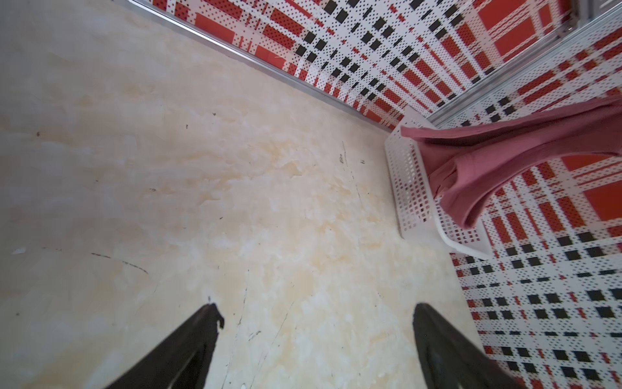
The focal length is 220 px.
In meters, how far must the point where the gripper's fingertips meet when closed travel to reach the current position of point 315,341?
0.24

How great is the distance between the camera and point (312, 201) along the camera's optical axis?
383 millimetres

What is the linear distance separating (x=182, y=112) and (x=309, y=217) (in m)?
0.23

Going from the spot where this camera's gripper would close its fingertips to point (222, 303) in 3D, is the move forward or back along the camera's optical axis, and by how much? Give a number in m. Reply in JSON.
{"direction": "forward", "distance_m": 0.148}

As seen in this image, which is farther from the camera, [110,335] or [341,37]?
[341,37]

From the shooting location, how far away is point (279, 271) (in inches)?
11.71

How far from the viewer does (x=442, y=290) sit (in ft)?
1.76

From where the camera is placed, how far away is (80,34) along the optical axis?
0.843 ft

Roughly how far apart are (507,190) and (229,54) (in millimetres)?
746

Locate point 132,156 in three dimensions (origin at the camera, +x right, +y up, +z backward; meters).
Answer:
(-0.204, 0.038, -0.242)

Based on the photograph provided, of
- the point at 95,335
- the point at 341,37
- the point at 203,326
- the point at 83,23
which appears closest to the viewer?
the point at 203,326

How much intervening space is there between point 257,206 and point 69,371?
21.1 cm

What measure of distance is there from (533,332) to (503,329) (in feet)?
0.19

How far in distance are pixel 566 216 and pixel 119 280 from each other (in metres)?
0.83

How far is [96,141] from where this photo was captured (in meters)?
0.23

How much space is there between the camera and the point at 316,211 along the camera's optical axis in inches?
14.92

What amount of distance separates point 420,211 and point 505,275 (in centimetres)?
35.2

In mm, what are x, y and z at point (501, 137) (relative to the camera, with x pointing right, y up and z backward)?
(327, 90, -384)

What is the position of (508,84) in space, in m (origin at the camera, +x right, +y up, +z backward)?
(0.543, 0.285, -0.614)

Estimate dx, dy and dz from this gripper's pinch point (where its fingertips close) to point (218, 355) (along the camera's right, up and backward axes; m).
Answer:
(-0.098, -0.105, -0.129)

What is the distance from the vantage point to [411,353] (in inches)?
15.38

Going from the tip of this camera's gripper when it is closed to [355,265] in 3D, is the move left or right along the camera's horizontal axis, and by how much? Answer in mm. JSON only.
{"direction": "right", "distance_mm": 72}

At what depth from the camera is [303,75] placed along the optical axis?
1.756 feet

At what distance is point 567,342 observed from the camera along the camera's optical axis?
1.606 feet

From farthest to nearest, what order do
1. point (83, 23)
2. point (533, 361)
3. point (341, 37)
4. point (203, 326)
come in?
point (533, 361), point (341, 37), point (83, 23), point (203, 326)

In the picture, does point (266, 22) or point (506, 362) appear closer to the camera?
point (266, 22)
